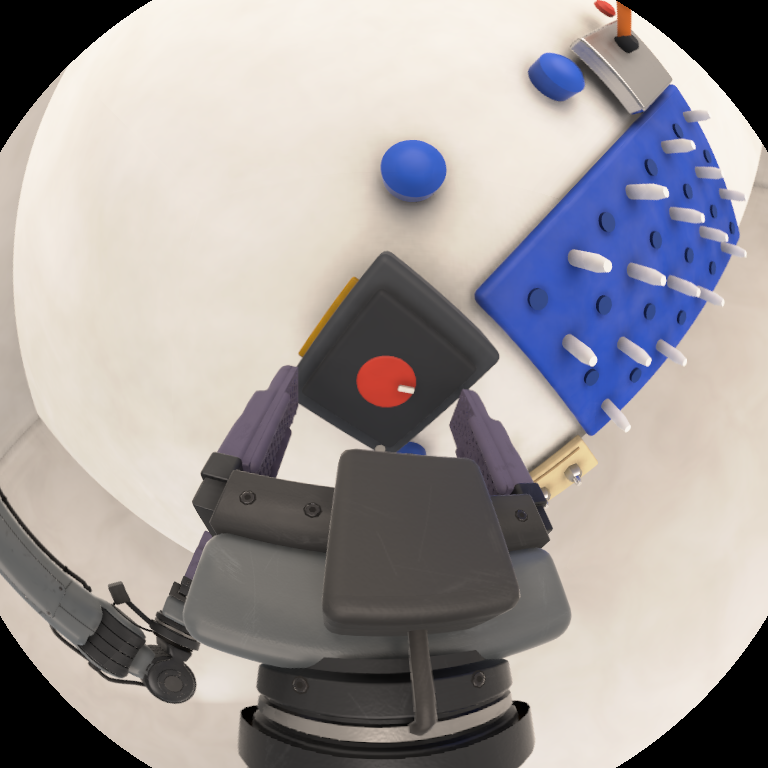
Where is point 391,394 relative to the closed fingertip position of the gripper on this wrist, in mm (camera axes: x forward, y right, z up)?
(27, 8, 1)

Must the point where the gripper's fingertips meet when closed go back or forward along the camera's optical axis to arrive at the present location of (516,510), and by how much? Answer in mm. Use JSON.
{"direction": "back", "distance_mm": 88}

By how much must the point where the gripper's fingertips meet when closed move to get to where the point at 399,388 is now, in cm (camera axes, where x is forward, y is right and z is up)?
(1.9, 1.3, 0.5)

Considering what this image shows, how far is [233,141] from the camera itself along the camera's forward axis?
155 mm

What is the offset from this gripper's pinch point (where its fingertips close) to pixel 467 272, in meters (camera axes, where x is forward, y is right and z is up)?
(0.066, 0.079, 0.110)

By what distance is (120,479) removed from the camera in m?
0.481

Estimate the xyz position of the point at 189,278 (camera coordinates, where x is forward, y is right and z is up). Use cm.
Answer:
(22.7, -21.3, 11.6)

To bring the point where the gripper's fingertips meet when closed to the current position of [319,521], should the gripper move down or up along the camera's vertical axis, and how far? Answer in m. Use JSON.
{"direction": "down", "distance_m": 0.026}

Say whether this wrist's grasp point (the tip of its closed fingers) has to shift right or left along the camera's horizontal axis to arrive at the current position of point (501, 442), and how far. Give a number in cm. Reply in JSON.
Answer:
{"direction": "right", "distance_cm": 5.7}

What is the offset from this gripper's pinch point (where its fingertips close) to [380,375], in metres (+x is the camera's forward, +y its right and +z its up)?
(0.020, 0.001, 0.014)

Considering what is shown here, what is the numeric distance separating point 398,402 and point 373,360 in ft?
0.119

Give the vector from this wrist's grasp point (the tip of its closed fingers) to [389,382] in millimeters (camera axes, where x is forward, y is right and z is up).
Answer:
(22, 7, 9)

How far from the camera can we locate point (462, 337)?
0.559 feet

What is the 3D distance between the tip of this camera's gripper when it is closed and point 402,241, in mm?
144

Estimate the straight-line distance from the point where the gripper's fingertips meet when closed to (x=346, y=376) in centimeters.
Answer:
3.3

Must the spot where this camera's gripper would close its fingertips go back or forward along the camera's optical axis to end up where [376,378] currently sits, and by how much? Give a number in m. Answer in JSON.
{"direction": "forward", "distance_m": 0.021}

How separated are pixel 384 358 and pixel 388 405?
36mm

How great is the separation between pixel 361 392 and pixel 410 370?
3.7 cm

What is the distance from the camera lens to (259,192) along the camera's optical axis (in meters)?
0.187

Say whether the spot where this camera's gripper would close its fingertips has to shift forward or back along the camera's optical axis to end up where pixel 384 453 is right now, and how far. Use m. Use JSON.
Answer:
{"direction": "back", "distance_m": 0.103}
